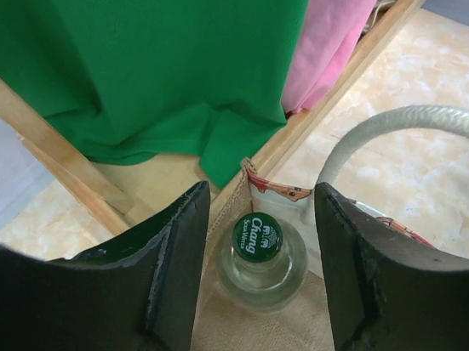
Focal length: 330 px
Q1. Guess how far the green bottle is from the lens. Answer in cm. Format: JSON
A1. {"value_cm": 16.8}

Q2. how much distance between gripper fingers and the green Chang cap
Answer in cm. Format: JSON
A2. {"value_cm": 3.5}

